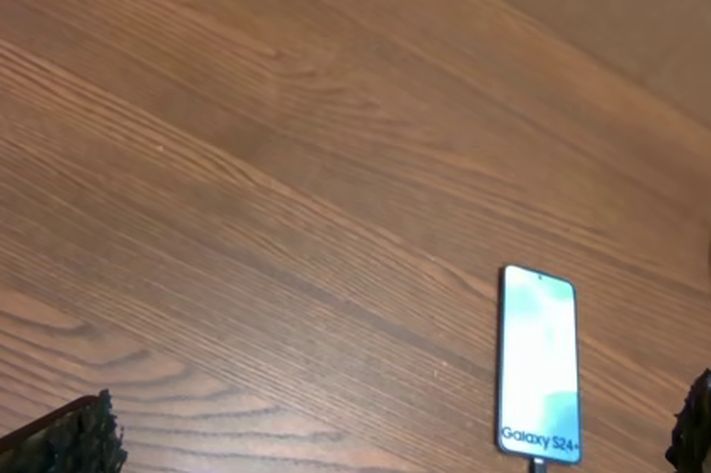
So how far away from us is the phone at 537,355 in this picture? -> 45.7 centimetres
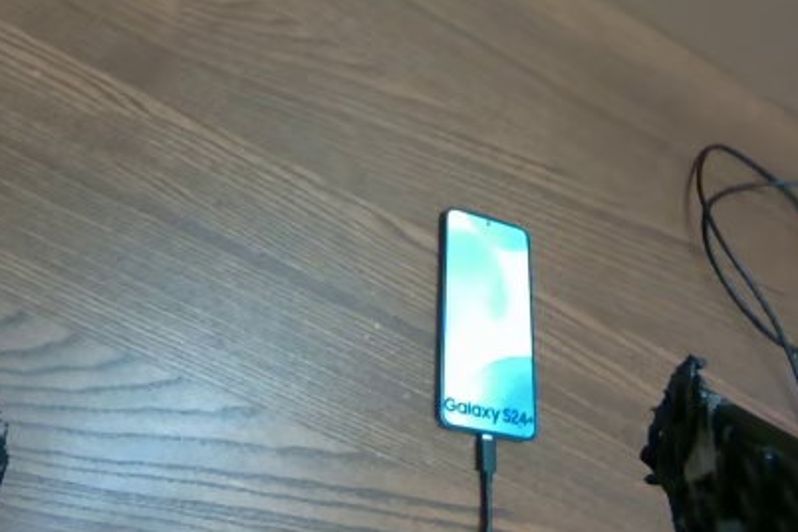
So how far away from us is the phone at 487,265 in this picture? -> 47.3 centimetres
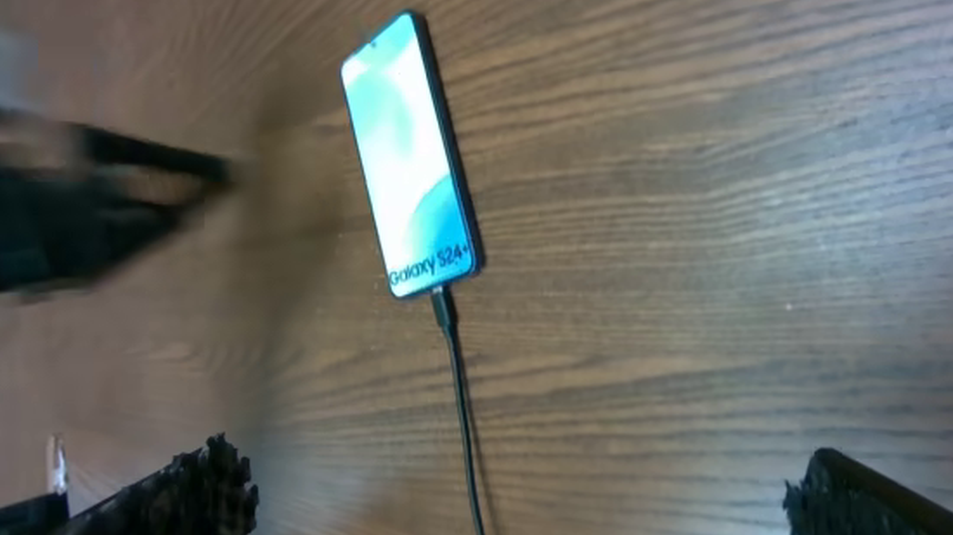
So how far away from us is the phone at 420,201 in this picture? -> 32.5 centimetres
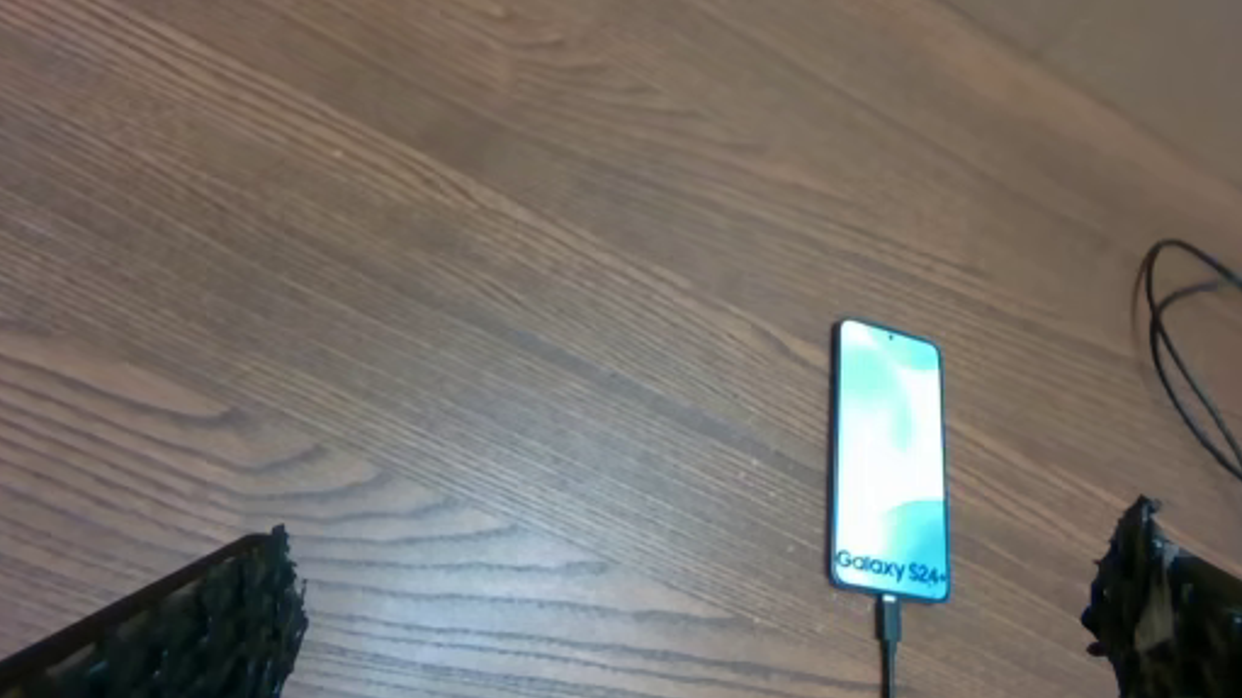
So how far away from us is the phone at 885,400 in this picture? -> 46.9 centimetres
